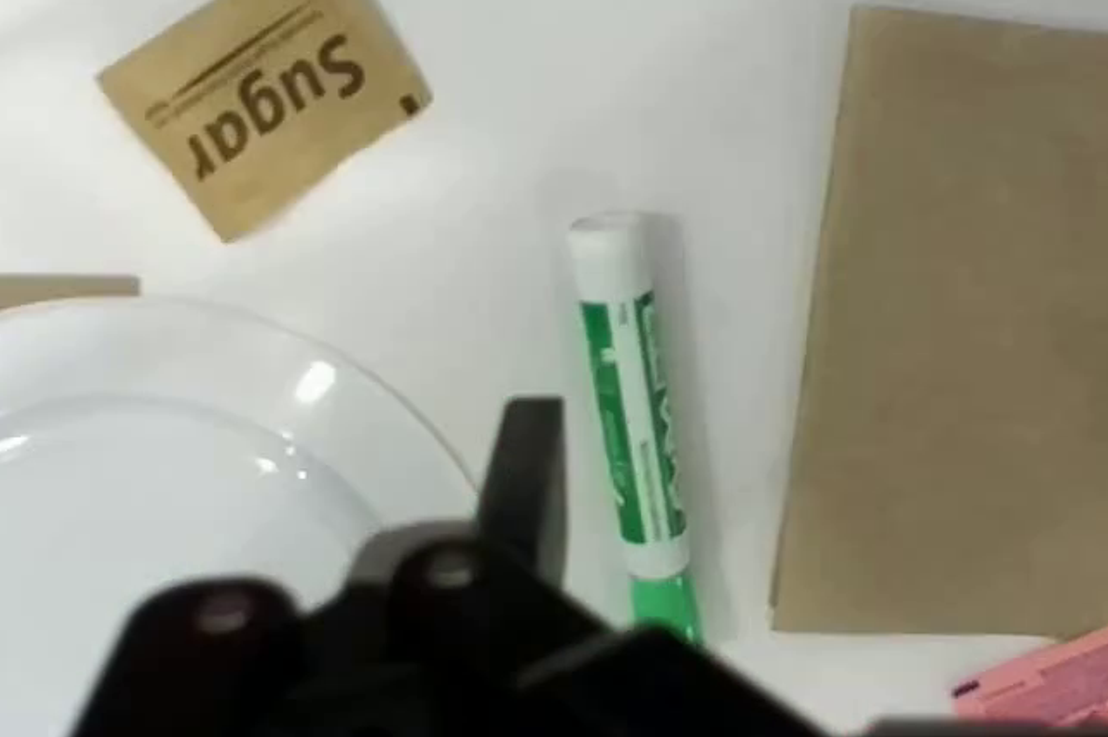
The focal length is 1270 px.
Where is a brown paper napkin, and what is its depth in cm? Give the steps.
Position in the image: (1041, 150)
Opposite edges: (976, 631), (1057, 32)
Apparent span = sqrt((1057 - 976)^2 + (631 - 32)^2) = 604 px
Physical span ≈ 16.1 cm
Distance = focal length * physical span / apparent span = 1270 * 16.1 / 604 = 33.9 cm
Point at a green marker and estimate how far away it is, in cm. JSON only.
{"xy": [612, 271], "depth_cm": 30.6}
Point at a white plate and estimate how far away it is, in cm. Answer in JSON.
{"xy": [107, 448], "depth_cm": 31.4}
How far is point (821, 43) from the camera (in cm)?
30.6
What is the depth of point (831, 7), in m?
0.303
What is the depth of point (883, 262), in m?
0.320
